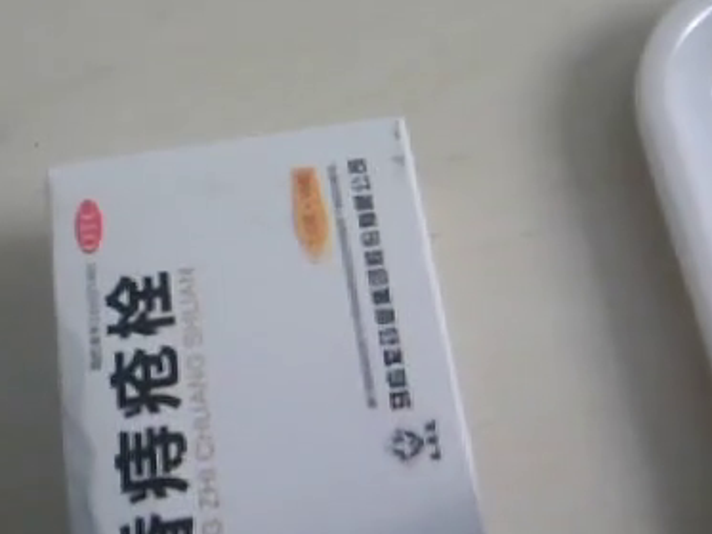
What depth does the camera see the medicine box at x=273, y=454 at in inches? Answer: Its depth is about 5.2 inches.
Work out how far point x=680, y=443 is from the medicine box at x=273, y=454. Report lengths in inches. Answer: I get 2.9 inches.
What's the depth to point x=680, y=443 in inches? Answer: Approximately 6.4 inches.
